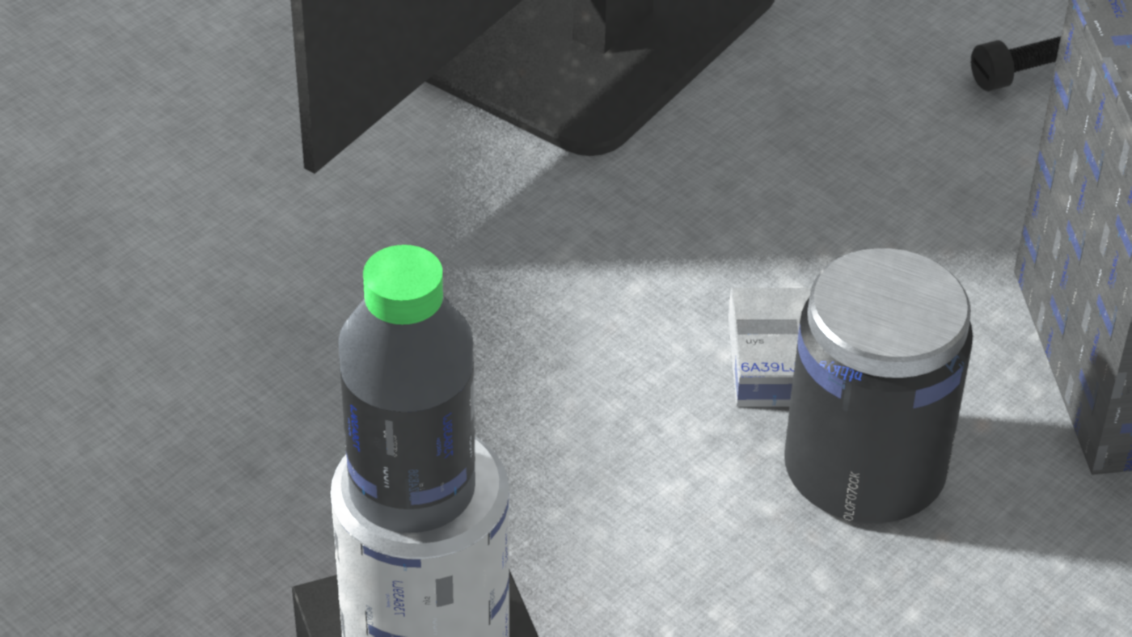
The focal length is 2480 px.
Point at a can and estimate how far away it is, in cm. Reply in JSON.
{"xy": [427, 565], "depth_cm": 101.3}
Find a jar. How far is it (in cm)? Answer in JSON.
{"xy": [877, 385], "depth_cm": 124.6}
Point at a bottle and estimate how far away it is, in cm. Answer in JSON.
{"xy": [407, 396], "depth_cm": 95.4}
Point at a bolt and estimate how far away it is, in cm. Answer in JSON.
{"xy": [1006, 62], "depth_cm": 155.9}
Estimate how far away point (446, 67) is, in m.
1.571
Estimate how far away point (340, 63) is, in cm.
137.5
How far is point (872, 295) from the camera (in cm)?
126.5
